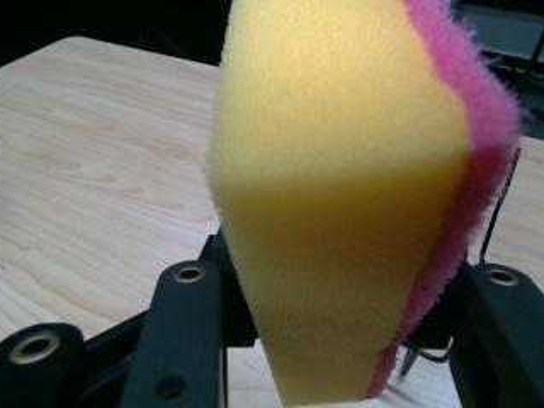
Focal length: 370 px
- Please tell me the depth of the point at (150, 276) as seen from the camera. Answer in a sentence.
- The point at (150, 276) appears at a camera distance of 28.8 centimetres.
- Please tell me the depth of the point at (114, 243) as seen from the camera. Answer in a sentence.
- The point at (114, 243) appears at a camera distance of 31.4 centimetres.
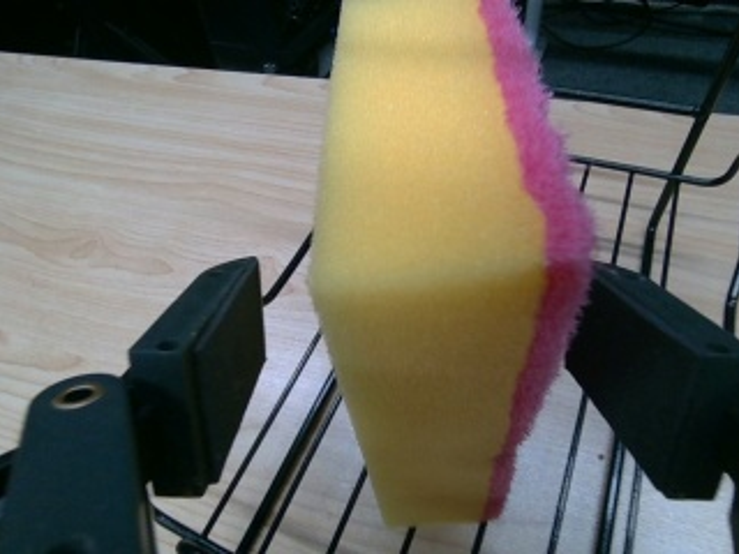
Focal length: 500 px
- Please tell me the depth of the point at (243, 393) as seen from the camera. Answer in a sentence.
- The point at (243, 393) appears at a camera distance of 9.2 centimetres.
- Please tell me the depth of the point at (282, 38) as seen from the camera. Answer in a sentence.
- The point at (282, 38) appears at a camera distance of 153.6 centimetres.
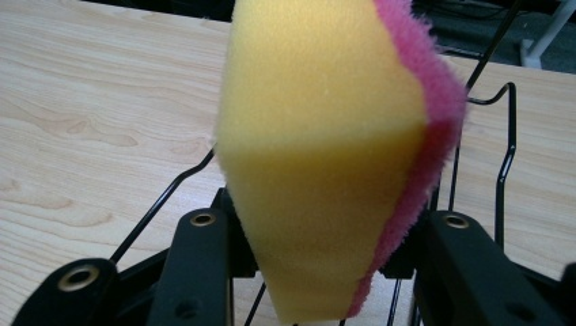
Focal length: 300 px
- Please tell me the depth of the point at (190, 258) as seen from the camera. Answer in a sentence.
- The point at (190, 258) appears at a camera distance of 6.0 centimetres.
- Please tell me the depth of the point at (473, 212) as seen from the camera. Answer in a sentence.
- The point at (473, 212) appears at a camera distance of 18.1 centimetres.
